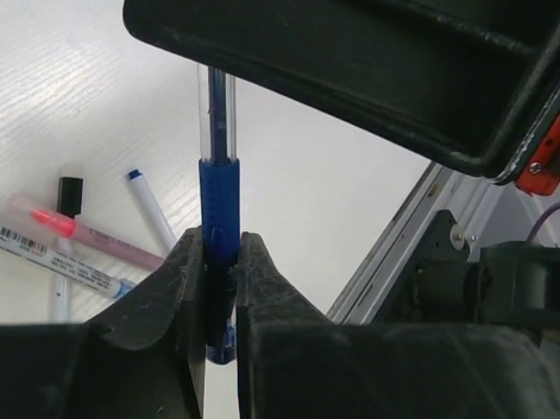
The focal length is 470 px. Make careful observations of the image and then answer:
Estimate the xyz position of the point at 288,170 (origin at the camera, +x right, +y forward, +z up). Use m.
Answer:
(0.007, 0.406, 0.034)

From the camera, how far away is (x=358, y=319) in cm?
44.2

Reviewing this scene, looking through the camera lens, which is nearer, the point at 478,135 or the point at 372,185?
the point at 478,135

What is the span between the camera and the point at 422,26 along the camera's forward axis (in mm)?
92

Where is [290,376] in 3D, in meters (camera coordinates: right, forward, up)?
(0.001, 0.032, -0.011)

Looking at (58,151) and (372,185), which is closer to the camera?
(58,151)

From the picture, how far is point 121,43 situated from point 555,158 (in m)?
0.295

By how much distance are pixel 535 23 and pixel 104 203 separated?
0.267m

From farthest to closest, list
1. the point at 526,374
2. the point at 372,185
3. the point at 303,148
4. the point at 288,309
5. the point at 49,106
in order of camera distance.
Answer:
the point at 372,185
the point at 303,148
the point at 49,106
the point at 288,309
the point at 526,374

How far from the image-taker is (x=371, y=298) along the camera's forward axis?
0.458 m

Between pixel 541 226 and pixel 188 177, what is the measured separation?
1.927 feet

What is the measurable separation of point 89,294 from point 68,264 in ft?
0.112

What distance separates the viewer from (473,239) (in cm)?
59.1

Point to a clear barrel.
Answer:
(215, 122)

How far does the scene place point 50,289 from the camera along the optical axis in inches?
10.72

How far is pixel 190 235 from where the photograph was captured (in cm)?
13.4

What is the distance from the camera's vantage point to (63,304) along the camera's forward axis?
27.0 cm

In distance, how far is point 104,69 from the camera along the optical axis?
302 mm
